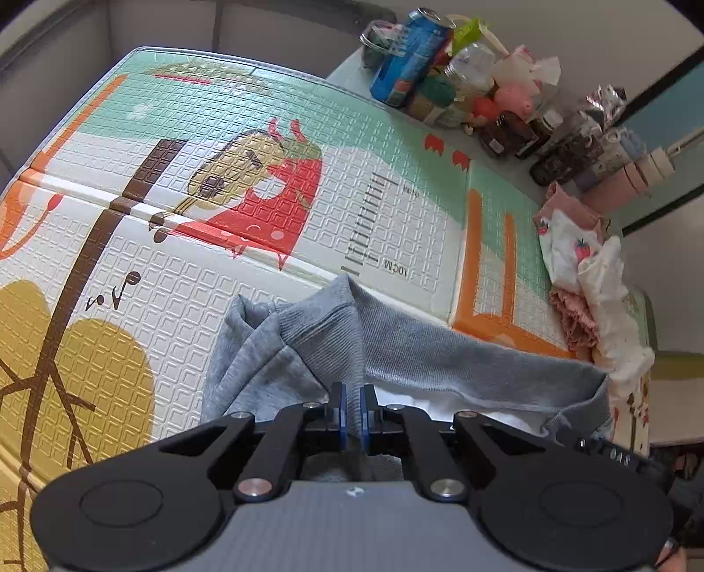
Question: From where this photo was taken, how far away is point [199, 413]?
1: 0.232 metres
2: 0.467 metres
3: 0.938 metres
Answer: 1

Question: What's the spatial distance between point [91, 346] and point [562, 230]?
1: 5.084 metres
2: 0.575 metres
3: 1.189 metres
4: 2.459 metres
Answer: 2

Question: Which has more distance from the camera: point [310, 32] or point [91, 346]?
1: point [310, 32]
2: point [91, 346]
Answer: 1

Question: As seen in the photo, which lies farther from the camera: point [131, 263] or point [562, 230]?
1: point [562, 230]
2: point [131, 263]
Answer: 1

Question: Estimate the distance between the camera and point [310, 148].
1: 0.508 metres
2: 0.734 metres
3: 0.352 metres
Answer: 3

Question: I'd like to know the distance between point [521, 524] and point [199, 413].
1: 0.248 metres
2: 0.174 metres
Answer: 1

Question: In this picture, how far from the camera is point [521, 524]?
1: 0.088 metres
2: 0.043 metres
Answer: 2

Question: How far do you reckon point [310, 32] is from point [131, 263]?
1: 0.730 metres
2: 1.113 metres
3: 1.697 metres
Answer: 2

